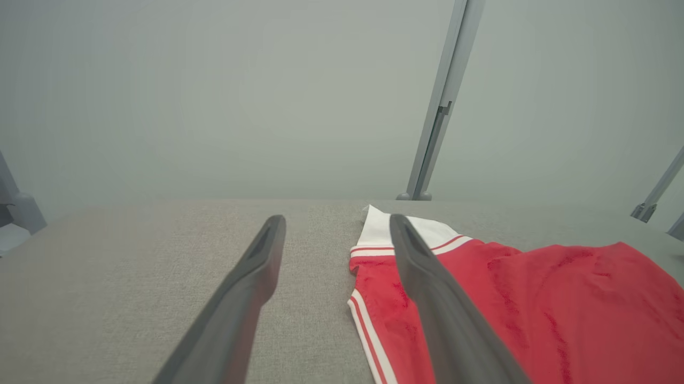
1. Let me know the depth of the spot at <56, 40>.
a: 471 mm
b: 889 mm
a
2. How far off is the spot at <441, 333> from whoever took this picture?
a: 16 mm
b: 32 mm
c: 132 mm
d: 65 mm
d
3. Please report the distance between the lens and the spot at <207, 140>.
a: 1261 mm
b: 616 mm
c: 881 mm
b
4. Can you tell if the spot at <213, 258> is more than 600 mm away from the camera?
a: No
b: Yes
a
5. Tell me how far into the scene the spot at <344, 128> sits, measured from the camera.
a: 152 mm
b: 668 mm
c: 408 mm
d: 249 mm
b
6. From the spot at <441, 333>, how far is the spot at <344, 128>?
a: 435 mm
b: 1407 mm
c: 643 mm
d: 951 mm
c
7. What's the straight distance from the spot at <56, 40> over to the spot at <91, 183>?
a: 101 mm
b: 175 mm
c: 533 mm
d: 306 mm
d
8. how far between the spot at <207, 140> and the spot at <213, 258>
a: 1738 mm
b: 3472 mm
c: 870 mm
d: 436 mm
d
